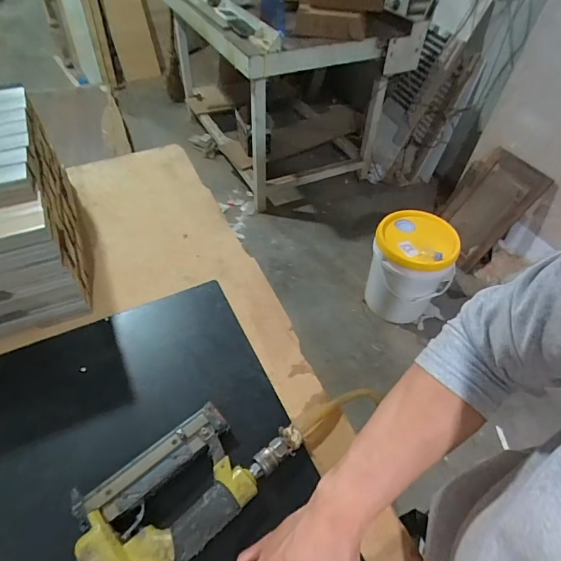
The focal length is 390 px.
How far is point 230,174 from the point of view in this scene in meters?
2.226

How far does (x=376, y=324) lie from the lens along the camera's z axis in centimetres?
157.7

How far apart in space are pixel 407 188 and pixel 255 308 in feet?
6.290

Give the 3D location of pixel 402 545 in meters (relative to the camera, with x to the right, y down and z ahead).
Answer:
(0.127, 0.277, 0.407)

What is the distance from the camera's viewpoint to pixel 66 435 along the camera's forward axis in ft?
1.562

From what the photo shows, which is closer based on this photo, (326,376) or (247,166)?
(326,376)

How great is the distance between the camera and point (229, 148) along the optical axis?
2.156m

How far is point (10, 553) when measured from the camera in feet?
1.326

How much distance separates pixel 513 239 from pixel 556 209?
194 millimetres

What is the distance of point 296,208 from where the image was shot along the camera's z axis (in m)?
2.090

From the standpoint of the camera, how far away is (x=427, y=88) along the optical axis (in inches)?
79.89

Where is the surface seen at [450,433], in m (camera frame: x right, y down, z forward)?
(0.154, 0.138, 0.352)

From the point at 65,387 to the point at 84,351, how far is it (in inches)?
2.16

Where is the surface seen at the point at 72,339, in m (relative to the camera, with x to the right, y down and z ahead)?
(-0.299, 0.085, 0.559)

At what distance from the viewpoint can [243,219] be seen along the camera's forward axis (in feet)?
6.647

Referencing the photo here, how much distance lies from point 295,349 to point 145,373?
0.684 feet

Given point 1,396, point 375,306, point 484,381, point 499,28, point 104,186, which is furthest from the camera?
point 499,28

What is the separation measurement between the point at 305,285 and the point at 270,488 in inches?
50.44

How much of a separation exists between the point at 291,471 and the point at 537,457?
0.829 ft

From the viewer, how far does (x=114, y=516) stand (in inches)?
15.71

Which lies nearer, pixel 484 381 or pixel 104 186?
pixel 484 381

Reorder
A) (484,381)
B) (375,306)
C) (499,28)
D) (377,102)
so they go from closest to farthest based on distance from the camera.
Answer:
1. (484,381)
2. (375,306)
3. (499,28)
4. (377,102)

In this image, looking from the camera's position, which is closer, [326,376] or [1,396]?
[1,396]
